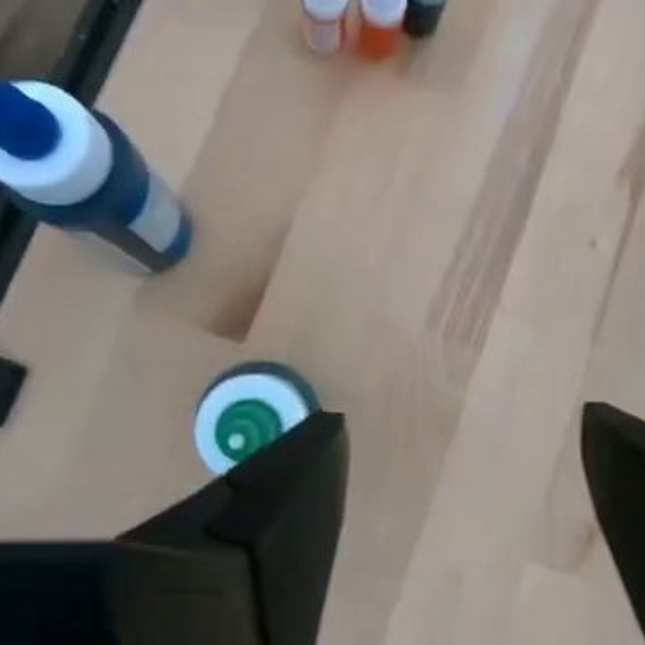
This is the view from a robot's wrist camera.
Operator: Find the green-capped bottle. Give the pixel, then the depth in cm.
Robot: (251, 416), 13.8 cm
